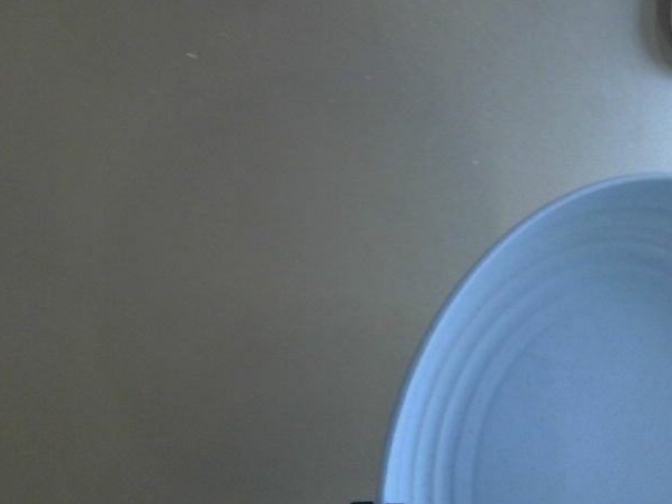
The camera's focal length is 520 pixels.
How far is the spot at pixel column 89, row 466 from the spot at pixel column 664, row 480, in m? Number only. 0.24
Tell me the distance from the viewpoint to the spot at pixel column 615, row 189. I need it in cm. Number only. 17
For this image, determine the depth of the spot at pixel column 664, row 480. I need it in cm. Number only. 20
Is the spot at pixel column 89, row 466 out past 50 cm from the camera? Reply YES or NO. NO.
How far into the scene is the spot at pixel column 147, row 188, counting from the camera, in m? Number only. 0.23
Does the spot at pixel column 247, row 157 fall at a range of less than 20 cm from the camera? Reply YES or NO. NO.
